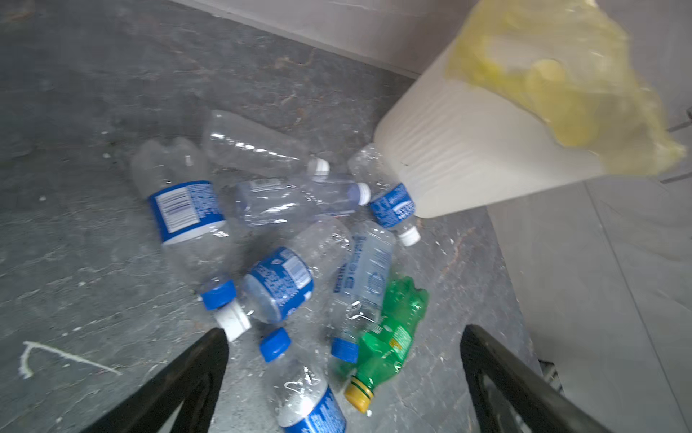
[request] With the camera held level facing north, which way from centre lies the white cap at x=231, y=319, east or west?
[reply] West
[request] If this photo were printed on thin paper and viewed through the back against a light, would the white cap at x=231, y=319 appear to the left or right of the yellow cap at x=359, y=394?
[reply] Right
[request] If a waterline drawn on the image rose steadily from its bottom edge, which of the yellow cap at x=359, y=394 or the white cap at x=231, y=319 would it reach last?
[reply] The white cap
